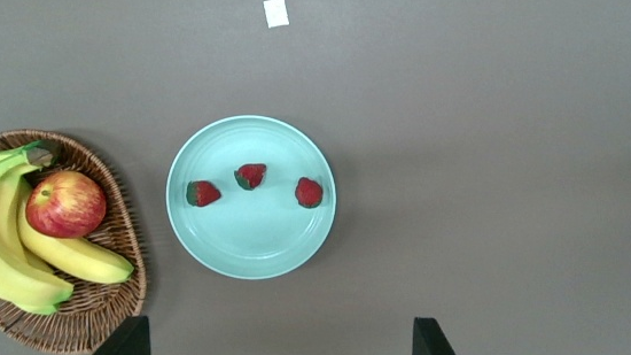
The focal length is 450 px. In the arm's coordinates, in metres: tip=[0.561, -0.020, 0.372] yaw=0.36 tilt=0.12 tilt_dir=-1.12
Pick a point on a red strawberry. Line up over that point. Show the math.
Red strawberry: at (309, 193)
Spot straight below the gripper: (298, 146)
Gap right in the image ≈ 0.011 m
Gap up in the image ≈ -0.050 m
Image right, in the arm's axes = (cos(yaw), sin(yaw)) = (cos(0.36), sin(0.36)) = (0.936, 0.352)
Image up, in the arm's axes = (-sin(yaw), cos(yaw)) = (-0.352, 0.936)
Move = gap right × image right + gap up × image up = 0.011 × (0.936, 0.352) + (-0.050) × (-0.352, 0.936) = (0.028, -0.043) m
Target = tip + move = (0.561, -0.020) + (0.028, -0.043) = (0.589, -0.063) m
Length of the move = √(0.028² + (-0.043)²) = 0.051 m
Lined up before moving (within 0.02 m)? 0.051 ≥ 0.02, so no
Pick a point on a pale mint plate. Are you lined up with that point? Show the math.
Pale mint plate: at (255, 233)
Spot straight below the gripper: (298, 146)
Gap right in the image ≈ -0.056 m
Gap up in the image ≈ -0.108 m
Image right, in the arm's axes = (cos(yaw), sin(yaw)) = (cos(0.36), sin(0.36)) = (0.936, 0.352)
Image up, in the arm's axes = (-sin(yaw), cos(yaw)) = (-0.352, 0.936)
Move = gap right × image right + gap up × image up = -0.056 × (0.936, 0.352) + (-0.108) × (-0.352, 0.936) = (-0.014, -0.121) m
Target = tip + move = (0.561, -0.020) + (-0.014, -0.121) = (0.547, -0.141) m
Length of the move = √((-0.014)² + (-0.121)²) = 0.122 m
Lined up (within 0.02 m)? 0.122 ≥ 0.02, so no
